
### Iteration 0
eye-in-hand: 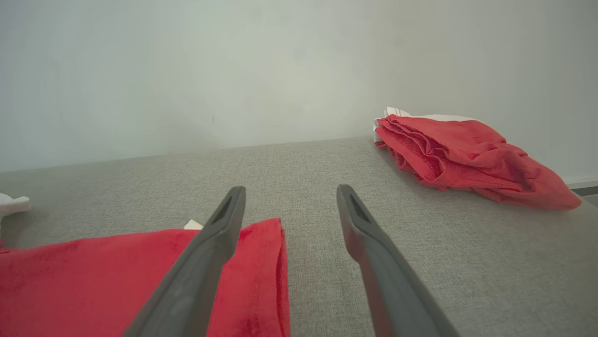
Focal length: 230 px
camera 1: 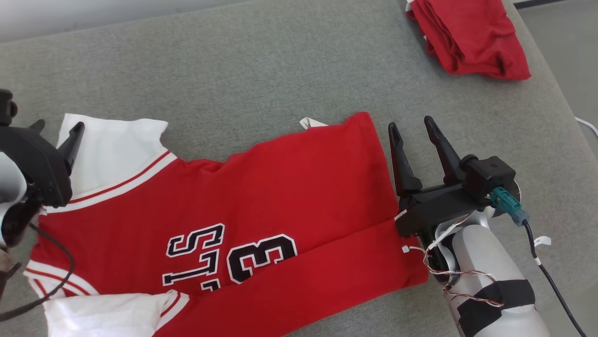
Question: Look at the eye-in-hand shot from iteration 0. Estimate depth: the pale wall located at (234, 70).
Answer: 0.437 metres

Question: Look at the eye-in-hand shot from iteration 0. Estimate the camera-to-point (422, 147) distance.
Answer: 0.223 metres


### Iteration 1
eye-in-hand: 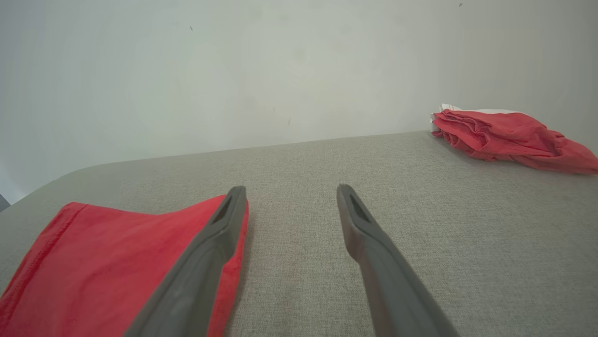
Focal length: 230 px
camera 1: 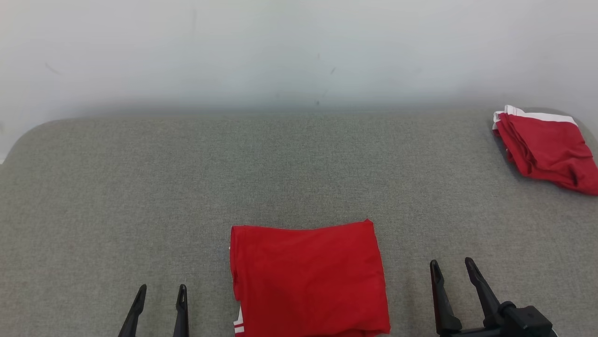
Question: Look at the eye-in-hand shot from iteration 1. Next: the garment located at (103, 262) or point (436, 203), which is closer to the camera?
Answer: the garment located at (103, 262)

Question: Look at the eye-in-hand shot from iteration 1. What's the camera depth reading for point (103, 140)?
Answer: 0.686 metres

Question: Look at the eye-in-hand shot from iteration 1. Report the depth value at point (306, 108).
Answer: 0.590 metres

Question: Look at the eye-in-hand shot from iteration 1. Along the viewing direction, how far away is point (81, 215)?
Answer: 0.249 metres

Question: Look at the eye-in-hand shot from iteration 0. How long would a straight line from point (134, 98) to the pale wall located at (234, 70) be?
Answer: 0.209 metres

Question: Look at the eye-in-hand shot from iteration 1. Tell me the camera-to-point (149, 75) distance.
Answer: 0.583 metres

